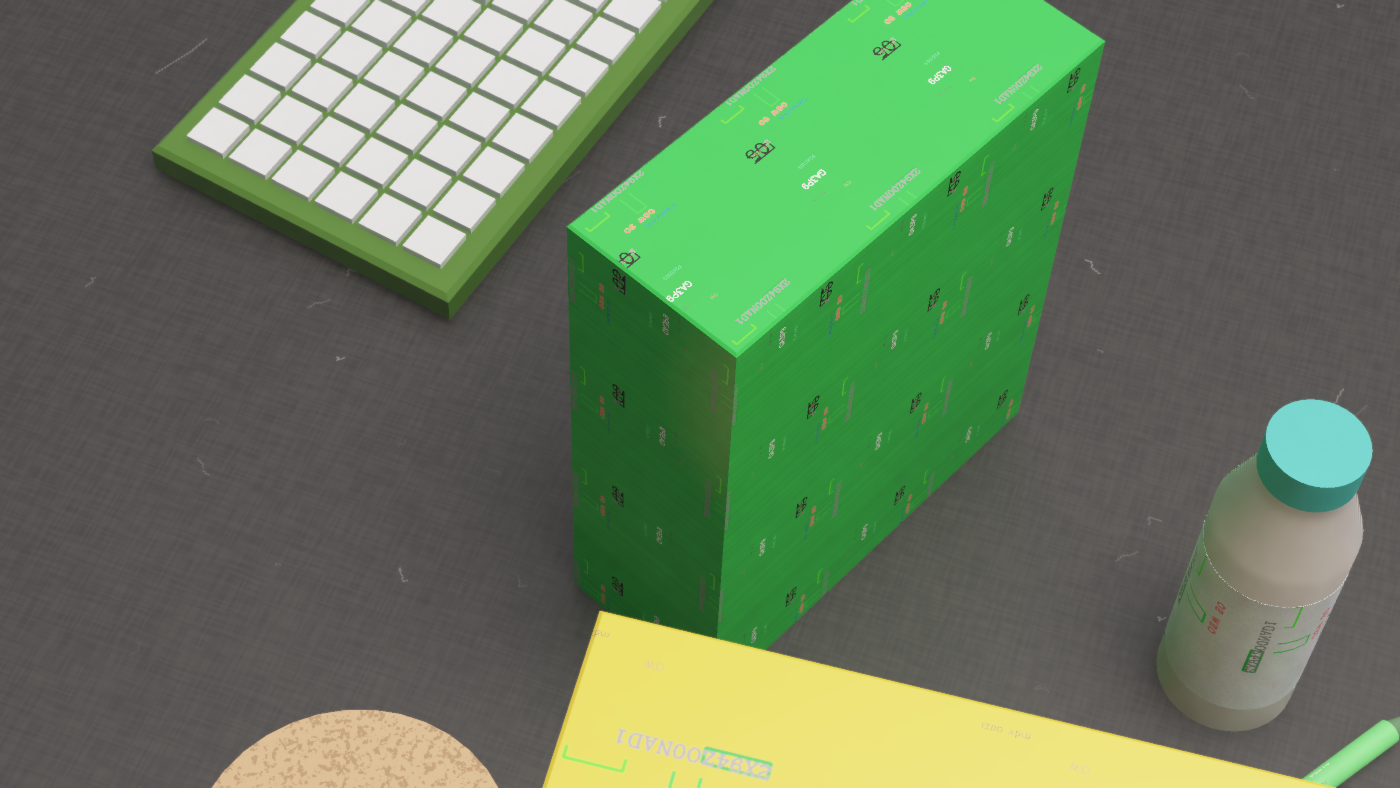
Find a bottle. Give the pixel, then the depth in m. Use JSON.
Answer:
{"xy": [1267, 569], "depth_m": 0.735}

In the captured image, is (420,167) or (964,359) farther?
(420,167)

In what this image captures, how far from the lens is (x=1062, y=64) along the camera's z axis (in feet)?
2.355

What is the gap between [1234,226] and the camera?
3.054ft

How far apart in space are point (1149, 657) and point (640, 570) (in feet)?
0.566

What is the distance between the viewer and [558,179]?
0.925 metres

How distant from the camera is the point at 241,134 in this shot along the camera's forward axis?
36.25 inches

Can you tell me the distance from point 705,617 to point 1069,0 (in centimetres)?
34.4

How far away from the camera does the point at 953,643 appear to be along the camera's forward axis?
2.714 ft

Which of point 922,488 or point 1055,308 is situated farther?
point 1055,308

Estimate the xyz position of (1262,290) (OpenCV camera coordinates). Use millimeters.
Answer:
(203, -37, 914)

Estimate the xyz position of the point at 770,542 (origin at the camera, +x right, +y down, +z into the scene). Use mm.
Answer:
(21, 45, 763)

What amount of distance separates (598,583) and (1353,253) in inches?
12.31

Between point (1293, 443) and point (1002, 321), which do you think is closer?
point (1293, 443)

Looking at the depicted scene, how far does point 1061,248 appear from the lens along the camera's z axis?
92.3 cm

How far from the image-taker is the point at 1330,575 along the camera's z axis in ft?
2.417

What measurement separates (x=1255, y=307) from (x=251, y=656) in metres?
0.375

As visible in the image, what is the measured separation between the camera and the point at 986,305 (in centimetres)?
78.5
